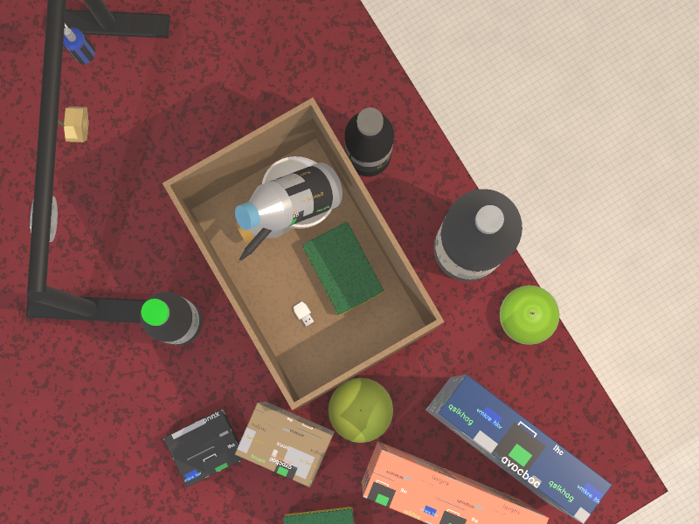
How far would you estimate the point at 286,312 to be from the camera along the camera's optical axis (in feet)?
6.063

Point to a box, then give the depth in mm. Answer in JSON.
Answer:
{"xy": [204, 447], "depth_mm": 1807}

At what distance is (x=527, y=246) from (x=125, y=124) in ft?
3.133

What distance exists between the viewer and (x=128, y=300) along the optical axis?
1841 millimetres

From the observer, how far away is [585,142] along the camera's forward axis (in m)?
2.606

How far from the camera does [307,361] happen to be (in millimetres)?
1842

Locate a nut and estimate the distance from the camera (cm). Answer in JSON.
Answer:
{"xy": [76, 124], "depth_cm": 163.7}

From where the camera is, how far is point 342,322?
184.7cm

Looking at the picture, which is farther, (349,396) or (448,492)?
(349,396)

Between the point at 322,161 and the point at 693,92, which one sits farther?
the point at 693,92

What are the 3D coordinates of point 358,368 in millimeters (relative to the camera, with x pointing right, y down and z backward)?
(10, 121, -1625)

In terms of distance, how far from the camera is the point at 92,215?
1864 millimetres

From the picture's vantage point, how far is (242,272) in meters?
1.853

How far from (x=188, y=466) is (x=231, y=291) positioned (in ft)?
0.885

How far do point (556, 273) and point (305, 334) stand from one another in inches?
33.76

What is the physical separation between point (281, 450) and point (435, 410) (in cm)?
18.7

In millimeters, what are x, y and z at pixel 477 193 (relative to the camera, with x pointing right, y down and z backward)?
(145, -78, -1619)

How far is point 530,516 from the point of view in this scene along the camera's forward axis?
1.546 metres

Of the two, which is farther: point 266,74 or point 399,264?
point 266,74
